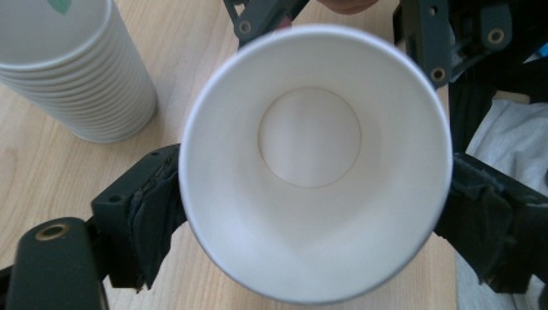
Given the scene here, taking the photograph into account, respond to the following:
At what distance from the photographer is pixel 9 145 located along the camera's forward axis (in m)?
0.20

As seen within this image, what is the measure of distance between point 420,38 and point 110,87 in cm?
16.5

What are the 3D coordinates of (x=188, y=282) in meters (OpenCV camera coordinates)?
(-0.059, 0.088, 0.193)

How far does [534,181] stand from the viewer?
9.69 inches

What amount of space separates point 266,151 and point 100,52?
0.343 feet

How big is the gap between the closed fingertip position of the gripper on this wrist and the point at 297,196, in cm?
1.0

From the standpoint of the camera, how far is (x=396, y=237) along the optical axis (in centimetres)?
8.2

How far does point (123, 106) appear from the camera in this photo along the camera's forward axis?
7.43 inches

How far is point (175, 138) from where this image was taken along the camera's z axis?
0.22m

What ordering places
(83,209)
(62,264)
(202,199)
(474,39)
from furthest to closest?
1. (83,209)
2. (474,39)
3. (202,199)
4. (62,264)

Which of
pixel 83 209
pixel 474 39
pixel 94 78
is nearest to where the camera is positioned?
pixel 474 39

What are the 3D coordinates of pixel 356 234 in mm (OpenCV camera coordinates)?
(26, 25, 90)

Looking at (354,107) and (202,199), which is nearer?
(202,199)

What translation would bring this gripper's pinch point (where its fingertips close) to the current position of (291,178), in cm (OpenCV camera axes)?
(-0.2, 0.3, 1.5)

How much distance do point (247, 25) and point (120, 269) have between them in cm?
9.7

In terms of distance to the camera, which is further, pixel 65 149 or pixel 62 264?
pixel 65 149

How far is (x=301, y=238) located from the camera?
93 mm

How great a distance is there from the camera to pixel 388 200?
9.0 cm

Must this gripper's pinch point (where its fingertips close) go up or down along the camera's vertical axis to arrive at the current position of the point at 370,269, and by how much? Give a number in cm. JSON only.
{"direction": "down", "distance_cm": 2.5}

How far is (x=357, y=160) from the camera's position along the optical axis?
0.12 m

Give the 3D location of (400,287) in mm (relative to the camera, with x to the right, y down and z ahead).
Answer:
(95, 100, 211)

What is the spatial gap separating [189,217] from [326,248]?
0.142ft

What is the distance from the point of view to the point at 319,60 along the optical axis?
0.08m

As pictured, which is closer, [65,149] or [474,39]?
[474,39]

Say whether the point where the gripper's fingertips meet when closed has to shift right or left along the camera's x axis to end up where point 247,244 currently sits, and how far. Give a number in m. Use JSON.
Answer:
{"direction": "left", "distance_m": 0.018}

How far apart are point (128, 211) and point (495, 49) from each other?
129 millimetres

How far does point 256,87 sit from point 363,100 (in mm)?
37
